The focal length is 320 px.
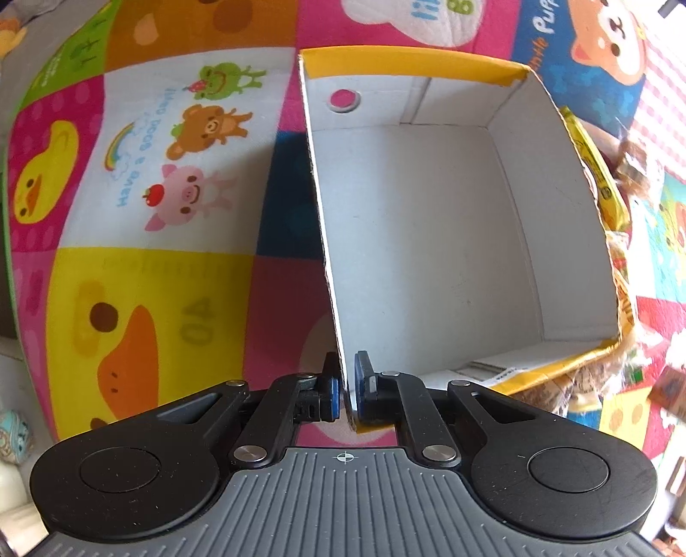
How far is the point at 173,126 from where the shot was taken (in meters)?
0.216

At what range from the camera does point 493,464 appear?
0.172 feet

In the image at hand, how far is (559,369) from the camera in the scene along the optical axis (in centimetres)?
12.3

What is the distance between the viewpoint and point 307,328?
194mm

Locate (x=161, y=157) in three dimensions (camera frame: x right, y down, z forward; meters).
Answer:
(-0.141, -0.099, 0.209)

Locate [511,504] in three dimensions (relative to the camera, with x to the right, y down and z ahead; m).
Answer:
(0.030, 0.039, 0.041)

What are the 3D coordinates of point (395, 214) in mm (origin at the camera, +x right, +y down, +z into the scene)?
(33, -44, 199)

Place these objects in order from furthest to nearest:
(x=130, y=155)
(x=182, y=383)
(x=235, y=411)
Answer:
(x=130, y=155), (x=182, y=383), (x=235, y=411)

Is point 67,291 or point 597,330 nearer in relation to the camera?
point 597,330

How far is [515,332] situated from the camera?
0.188 metres

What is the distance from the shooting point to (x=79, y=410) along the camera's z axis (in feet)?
0.563

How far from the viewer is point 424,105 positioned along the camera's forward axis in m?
0.185

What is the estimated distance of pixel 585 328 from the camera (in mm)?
154

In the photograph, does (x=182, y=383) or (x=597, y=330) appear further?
(x=182, y=383)

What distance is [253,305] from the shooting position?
0.194 metres

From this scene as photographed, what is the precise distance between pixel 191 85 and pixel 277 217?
0.542 feet

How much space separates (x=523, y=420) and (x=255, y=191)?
200mm

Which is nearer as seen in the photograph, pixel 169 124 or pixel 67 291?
pixel 67 291

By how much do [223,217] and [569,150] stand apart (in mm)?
226

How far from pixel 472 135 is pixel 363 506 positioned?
23.9 centimetres

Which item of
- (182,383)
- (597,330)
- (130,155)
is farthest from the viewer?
(130,155)

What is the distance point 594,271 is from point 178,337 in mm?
259

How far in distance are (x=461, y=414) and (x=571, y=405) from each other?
175 mm
